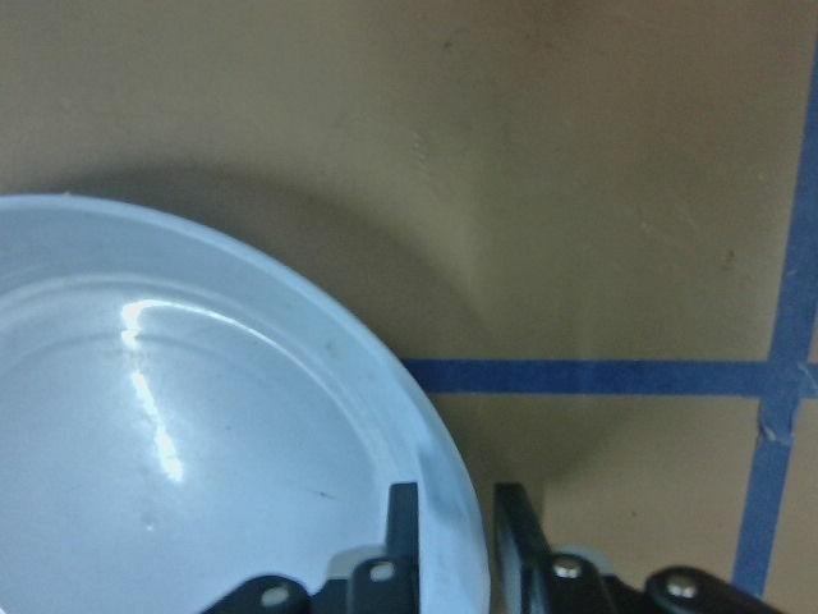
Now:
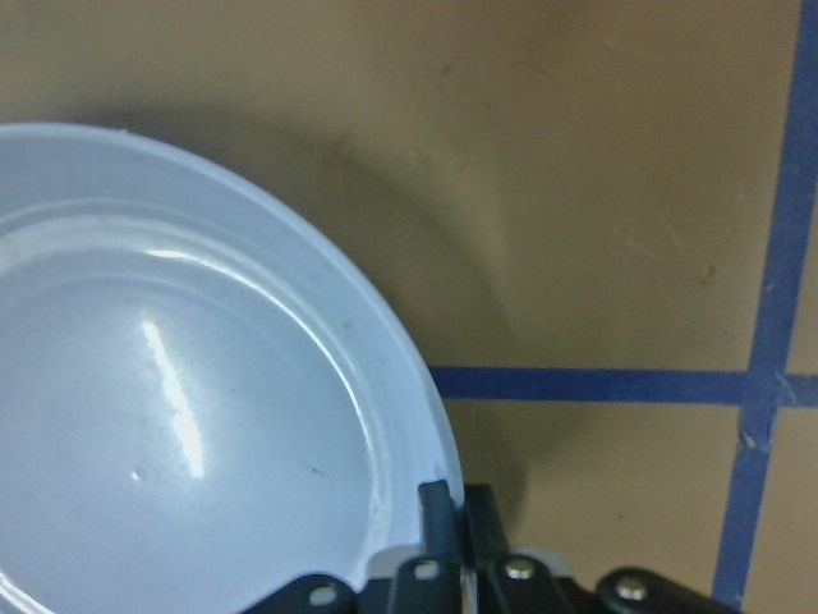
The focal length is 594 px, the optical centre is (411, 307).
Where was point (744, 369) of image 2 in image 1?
[764, 358]
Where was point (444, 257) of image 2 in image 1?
[447, 245]
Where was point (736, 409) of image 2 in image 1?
[756, 401]
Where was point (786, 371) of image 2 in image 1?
[809, 360]
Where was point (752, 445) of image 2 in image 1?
[772, 439]
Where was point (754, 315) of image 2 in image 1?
[775, 301]
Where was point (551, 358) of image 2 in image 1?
[561, 350]
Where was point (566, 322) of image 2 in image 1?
[577, 312]
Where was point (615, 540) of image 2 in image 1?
[629, 539]
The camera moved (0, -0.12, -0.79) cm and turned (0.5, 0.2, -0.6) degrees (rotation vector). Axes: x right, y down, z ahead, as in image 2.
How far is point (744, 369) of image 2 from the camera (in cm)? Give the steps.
Match in image 1: (764, 358)
Lens distortion: small
With the camera's turn undone = (764, 358) rotated by (-0.5, -0.2, 0.6) degrees = (761, 367)
Parallax in x = 761 − 744 = 17 px
Pixels from centre = 761 − 411 = 350 px
Depth = (focal length × move right − pixels from centre × move ahead) ÷ parallax = (594 × 0 − 350 × (-0.79)) ÷ 17 = (0 − (-276.5)) ÷ 17 = 276.5 ÷ 17 = 16.3 cm
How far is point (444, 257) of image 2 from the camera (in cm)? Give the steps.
Match in image 1: (447, 245)
Lens distortion: small
With the camera's turn undone = (447, 245) rotated by (-0.5, -0.2, 0.6) degrees = (446, 251)
Parallax in y = 251 − 257 = -6 px, too small to triangulate
Depth by eye ≈ 15.9 cm
